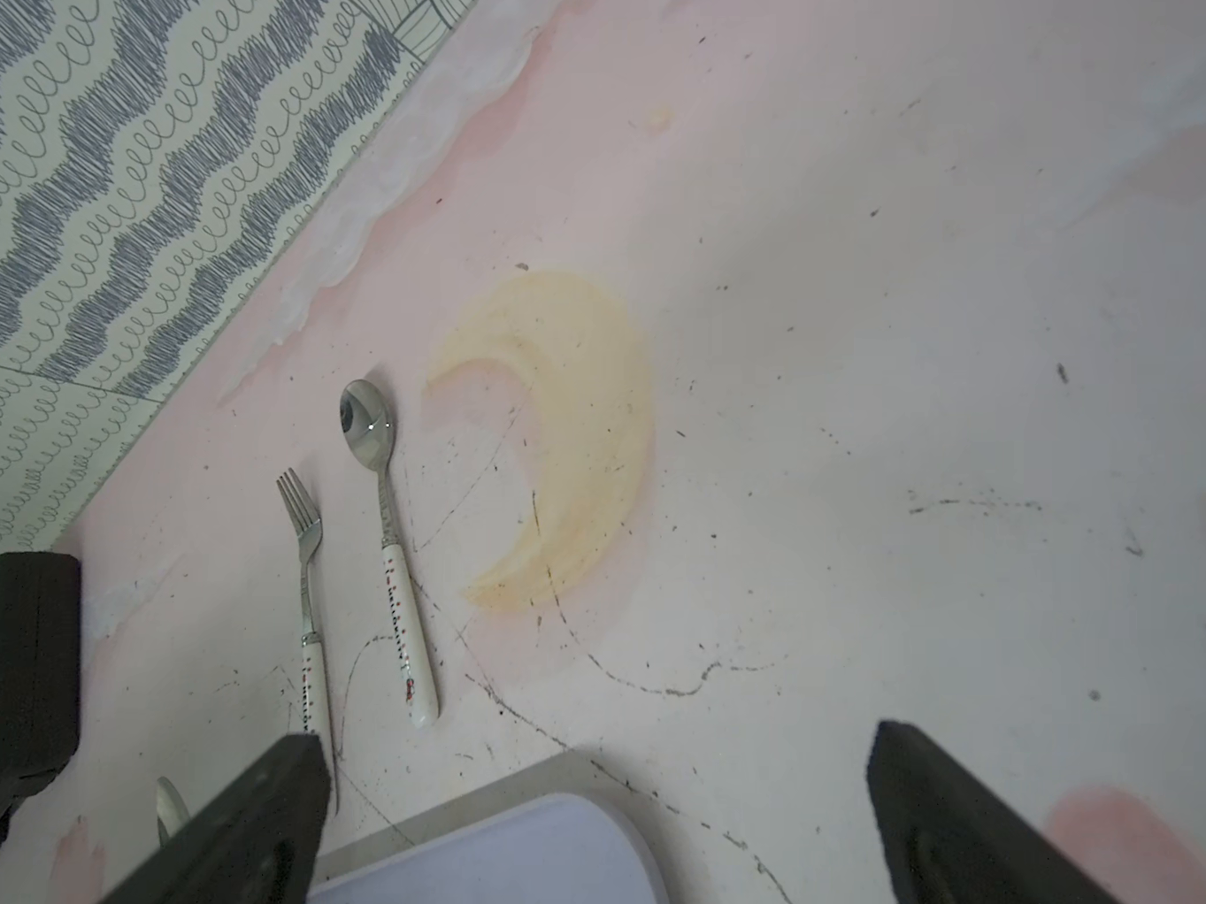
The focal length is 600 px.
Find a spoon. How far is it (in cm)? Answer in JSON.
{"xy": [365, 417], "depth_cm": 33.0}
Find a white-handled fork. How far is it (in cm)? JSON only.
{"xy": [301, 509], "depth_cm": 37.3}
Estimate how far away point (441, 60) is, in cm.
39.4
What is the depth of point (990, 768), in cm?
15.4
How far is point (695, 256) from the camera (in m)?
0.242
